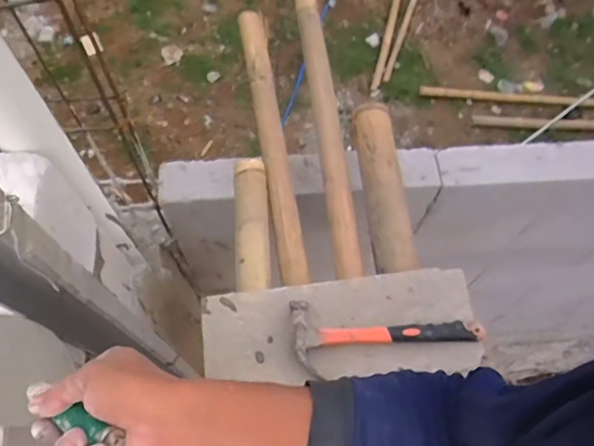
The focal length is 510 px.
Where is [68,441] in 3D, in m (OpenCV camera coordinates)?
(-0.170, 0.162, 0.375)

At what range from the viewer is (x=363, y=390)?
40.3cm

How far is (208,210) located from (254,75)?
1.003 ft

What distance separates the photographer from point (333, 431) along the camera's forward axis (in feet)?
1.257

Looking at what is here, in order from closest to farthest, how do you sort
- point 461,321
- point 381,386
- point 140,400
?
point 140,400
point 381,386
point 461,321

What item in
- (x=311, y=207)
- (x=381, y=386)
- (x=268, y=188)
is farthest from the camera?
(x=311, y=207)

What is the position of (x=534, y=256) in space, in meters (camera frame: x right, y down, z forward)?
(0.755, 0.106, 1.609)

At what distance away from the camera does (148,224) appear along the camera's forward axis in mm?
1309

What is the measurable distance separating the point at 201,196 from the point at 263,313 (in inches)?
15.00

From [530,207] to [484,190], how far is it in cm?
13.5

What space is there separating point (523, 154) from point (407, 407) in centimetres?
90.5

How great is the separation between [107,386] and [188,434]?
6.8cm

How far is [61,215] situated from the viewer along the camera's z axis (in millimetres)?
653

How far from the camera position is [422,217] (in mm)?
1201

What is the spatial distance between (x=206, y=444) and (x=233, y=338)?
1.284 feet

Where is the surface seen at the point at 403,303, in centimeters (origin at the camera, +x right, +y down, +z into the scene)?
(16.4, 12.4, 77.9)

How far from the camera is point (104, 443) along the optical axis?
0.376 metres

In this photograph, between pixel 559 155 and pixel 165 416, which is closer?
pixel 165 416

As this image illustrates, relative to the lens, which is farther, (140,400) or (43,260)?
(43,260)

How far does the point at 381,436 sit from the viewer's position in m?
0.381

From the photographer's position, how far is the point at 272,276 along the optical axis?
0.836 m

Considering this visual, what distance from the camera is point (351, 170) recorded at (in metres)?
0.960

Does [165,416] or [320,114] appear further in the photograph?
[320,114]
